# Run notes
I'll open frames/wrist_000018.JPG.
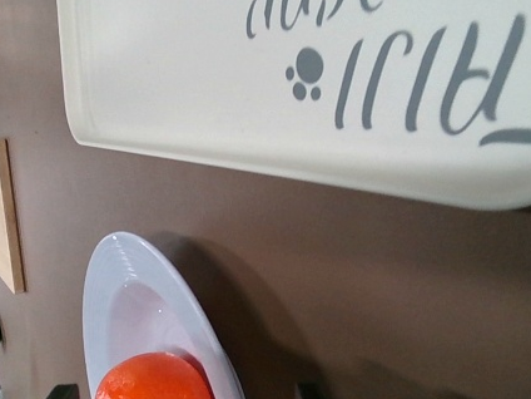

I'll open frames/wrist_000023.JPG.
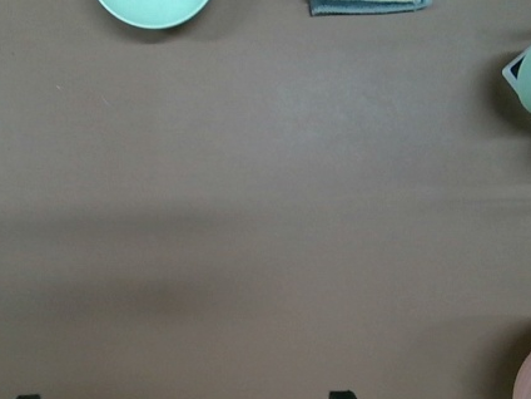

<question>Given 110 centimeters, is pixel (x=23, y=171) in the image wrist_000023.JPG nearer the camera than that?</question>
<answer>yes</answer>
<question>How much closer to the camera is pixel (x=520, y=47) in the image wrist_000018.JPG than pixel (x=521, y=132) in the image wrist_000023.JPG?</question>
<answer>42.1 centimeters</answer>
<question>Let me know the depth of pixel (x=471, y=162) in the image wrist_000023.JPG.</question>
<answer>54.9 centimeters</answer>
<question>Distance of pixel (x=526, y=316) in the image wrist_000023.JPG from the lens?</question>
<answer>56.7 centimeters</answer>
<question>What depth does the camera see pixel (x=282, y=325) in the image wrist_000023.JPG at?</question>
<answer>55.9 centimeters</answer>
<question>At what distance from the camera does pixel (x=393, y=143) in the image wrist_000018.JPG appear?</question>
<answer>15.8 centimeters</answer>
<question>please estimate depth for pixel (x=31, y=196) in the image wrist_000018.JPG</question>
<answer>59.5 centimeters</answer>
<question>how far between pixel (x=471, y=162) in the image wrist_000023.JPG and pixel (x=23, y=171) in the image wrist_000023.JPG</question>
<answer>49.9 centimeters</answer>
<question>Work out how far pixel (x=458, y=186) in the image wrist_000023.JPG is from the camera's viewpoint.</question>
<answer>55.1 centimeters</answer>
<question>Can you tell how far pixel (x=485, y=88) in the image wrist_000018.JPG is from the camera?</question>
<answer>13.4 centimeters</answer>
